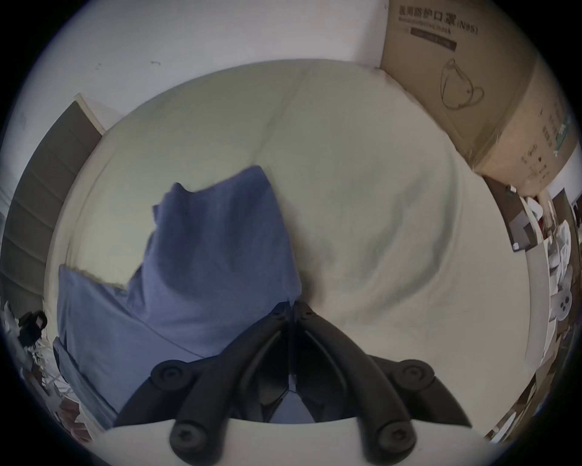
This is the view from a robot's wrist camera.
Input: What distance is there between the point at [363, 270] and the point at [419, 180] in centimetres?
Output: 14.6
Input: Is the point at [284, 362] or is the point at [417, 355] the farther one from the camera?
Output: point at [417, 355]
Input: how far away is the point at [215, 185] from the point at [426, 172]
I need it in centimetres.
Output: 27.5
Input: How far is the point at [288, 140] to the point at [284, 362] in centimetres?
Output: 23.2
